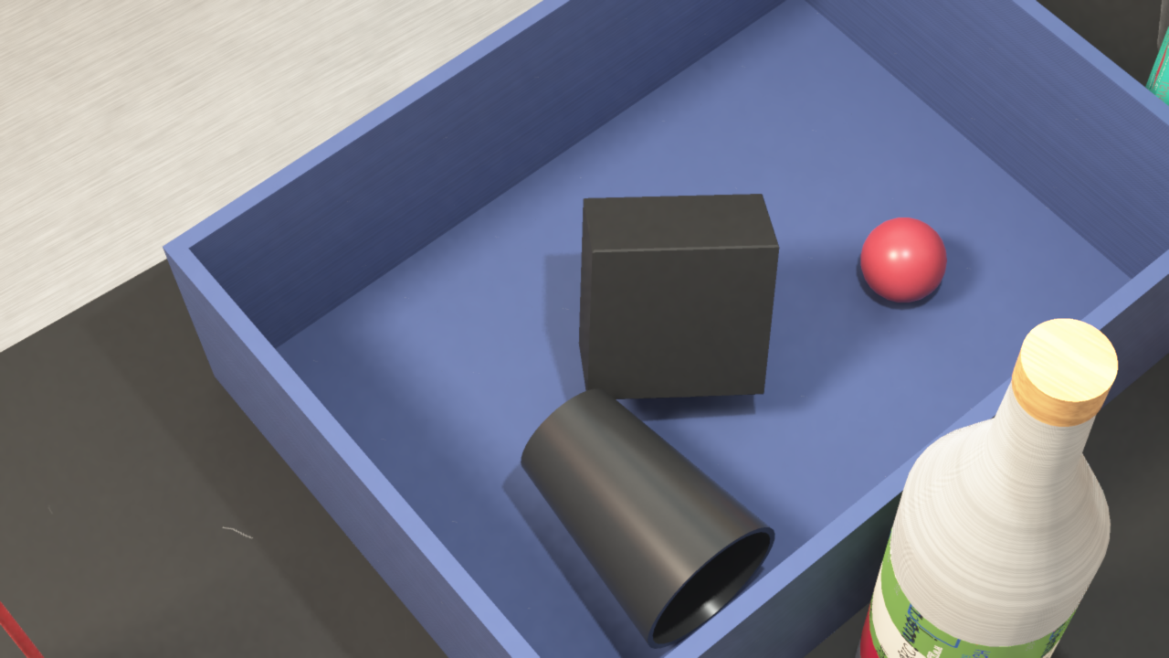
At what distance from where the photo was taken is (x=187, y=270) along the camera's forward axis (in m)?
0.82

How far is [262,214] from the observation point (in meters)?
0.85

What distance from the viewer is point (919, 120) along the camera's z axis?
99.8 cm

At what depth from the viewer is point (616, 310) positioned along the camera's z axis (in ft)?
2.77

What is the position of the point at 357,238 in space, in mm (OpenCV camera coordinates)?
(-113, -45, 914)

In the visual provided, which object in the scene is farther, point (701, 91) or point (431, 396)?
point (701, 91)

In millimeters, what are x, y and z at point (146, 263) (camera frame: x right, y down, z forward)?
(-434, -65, 1825)

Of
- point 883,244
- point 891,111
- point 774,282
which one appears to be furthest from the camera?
point 891,111

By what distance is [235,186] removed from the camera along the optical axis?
73.61 inches

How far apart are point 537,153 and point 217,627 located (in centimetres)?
29.7

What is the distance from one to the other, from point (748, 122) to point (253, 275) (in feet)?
0.95

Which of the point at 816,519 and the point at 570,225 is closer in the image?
the point at 816,519

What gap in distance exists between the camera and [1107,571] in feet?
2.84

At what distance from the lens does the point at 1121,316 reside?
2.638ft

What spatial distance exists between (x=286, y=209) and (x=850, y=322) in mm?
289

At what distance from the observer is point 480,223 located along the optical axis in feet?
3.18

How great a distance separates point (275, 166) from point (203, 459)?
3.312ft
